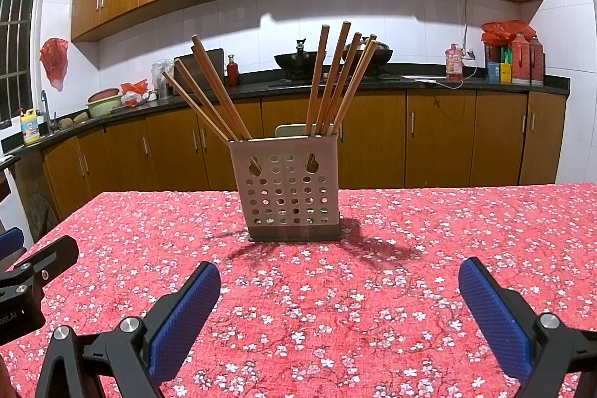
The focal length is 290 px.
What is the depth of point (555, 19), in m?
1.345
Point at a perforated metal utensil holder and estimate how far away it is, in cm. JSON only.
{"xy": [290, 201], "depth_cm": 35.9}
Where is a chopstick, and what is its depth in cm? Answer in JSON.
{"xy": [199, 52], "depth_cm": 25.0}
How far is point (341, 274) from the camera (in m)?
0.313
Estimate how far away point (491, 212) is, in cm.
42.7
